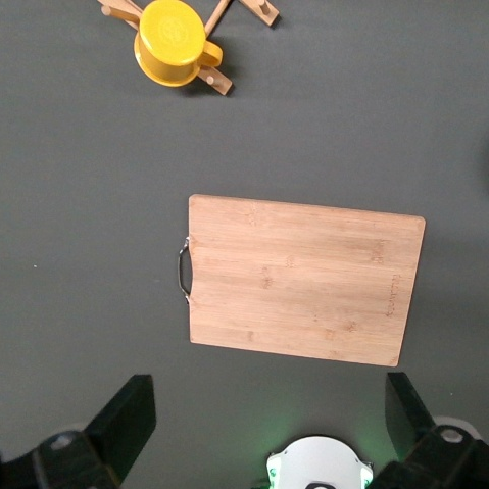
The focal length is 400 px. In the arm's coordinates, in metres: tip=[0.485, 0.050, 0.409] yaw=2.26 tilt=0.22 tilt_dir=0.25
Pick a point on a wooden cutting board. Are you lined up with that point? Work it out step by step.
Wooden cutting board: pixel (296, 280)
Where the gripper would land: (315, 210)
Offset right in the image ≈ -0.029 m
Offset up in the image ≈ -0.103 m
Image right, in the arm's axes = (cos(yaw), sin(yaw)) = (cos(2.26), sin(2.26)) = (-0.636, 0.772)
Image up, in the arm's axes = (-sin(yaw), cos(yaw)) = (-0.772, -0.636)
Move = offset right × image right + offset up × image up = -0.029 × (-0.636, 0.772) + (-0.103) × (-0.772, -0.636) = (0.098, 0.043) m
Goal = tip + move = (0.485, 0.050) + (0.098, 0.043) = (0.583, 0.093) m
Distance to move = √(0.098² + 0.043²) = 0.107 m
Lined up (within 0.02 m)? 0.107 ≥ 0.02, so no
